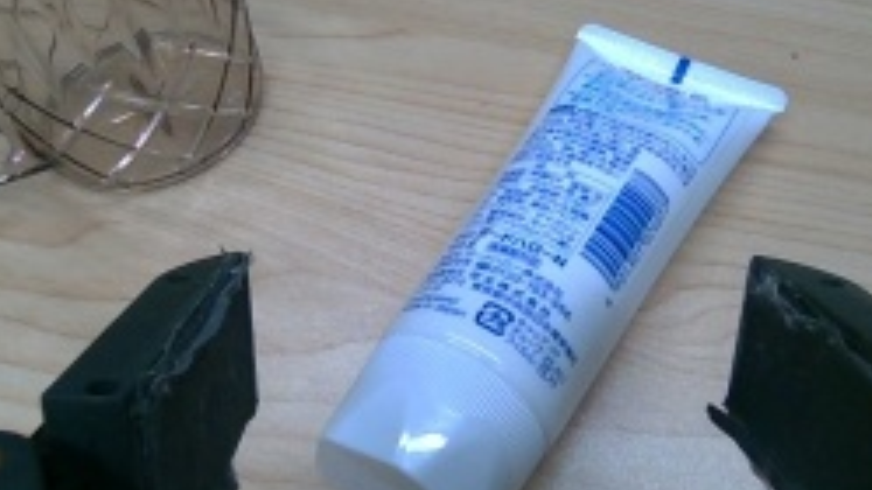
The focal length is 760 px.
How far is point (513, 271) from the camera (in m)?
0.149
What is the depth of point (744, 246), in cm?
19.3
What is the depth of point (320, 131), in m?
0.223
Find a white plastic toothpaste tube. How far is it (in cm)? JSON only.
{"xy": [446, 425], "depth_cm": 13.1}
